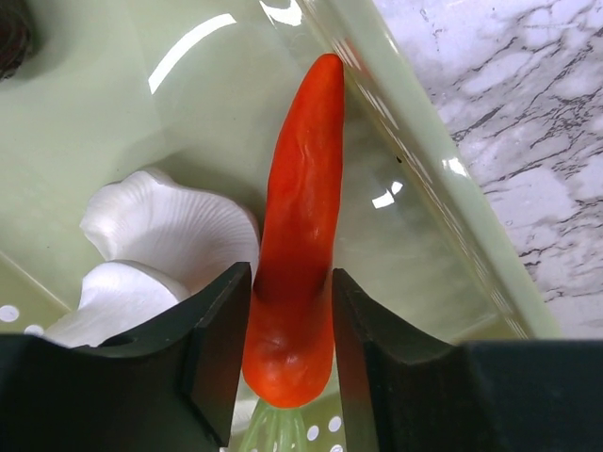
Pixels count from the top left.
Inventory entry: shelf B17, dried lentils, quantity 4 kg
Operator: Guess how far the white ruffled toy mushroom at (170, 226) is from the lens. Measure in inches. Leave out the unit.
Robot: 5.5
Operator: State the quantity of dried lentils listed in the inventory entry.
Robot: 4 kg
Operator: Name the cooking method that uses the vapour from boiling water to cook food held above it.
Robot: Steaming
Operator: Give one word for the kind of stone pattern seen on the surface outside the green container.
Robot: Marble
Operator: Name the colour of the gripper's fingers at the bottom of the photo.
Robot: Black
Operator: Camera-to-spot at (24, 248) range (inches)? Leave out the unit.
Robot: 7.3
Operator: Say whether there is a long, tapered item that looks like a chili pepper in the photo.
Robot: Yes, there is.
